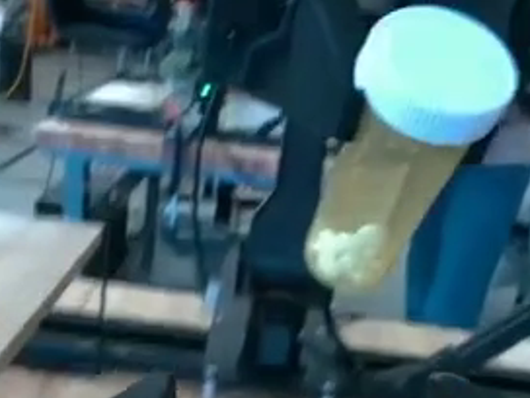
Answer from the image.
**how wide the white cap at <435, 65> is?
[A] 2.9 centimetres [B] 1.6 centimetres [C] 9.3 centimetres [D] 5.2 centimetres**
[A] 2.9 centimetres

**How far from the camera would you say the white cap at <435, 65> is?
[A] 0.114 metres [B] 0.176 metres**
[A] 0.114 metres

